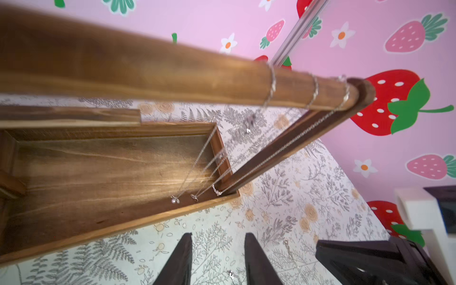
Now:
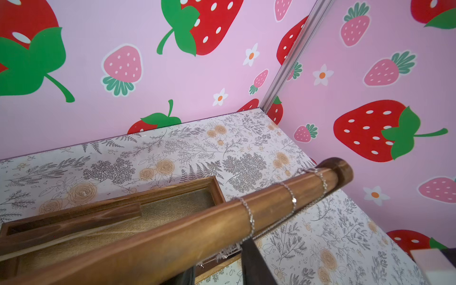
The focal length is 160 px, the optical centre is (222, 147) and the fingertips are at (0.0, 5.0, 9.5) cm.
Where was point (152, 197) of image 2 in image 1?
[150, 130]
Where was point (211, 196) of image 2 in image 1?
[210, 142]
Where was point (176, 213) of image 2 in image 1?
[174, 152]
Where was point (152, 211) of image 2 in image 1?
[149, 145]
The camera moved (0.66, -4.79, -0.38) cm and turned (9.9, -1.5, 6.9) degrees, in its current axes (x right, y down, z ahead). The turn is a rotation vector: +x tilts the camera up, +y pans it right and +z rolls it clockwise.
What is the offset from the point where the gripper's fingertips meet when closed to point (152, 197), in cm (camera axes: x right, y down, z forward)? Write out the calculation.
In image 1: (150, 130)
Lens distortion: small, but non-square pixels can throw off triangulation
Depth by eye ≈ 28.6 cm
Right of the camera ≈ -12.5 cm
Down from the camera ≈ 8.2 cm
Offset = (right, down, depth) − fingertips = (-12.5, 8.2, 28.6) − (0.0, 5.0, 9.5) = (-12.5, 3.2, 19.1) cm
Between the fingers? no
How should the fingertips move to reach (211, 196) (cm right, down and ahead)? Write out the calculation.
In image 1: (210, 142)
Lens distortion: small, but non-square pixels can throw off triangulation
Depth by eye ≈ 33.7 cm
Right of the camera ≈ -2.2 cm
Down from the camera ≈ 9.6 cm
Offset = (right, down, depth) − fingertips = (-2.2, 9.6, 33.7) − (0.0, 5.0, 9.5) = (-2.2, 4.6, 24.2) cm
Between the fingers? no
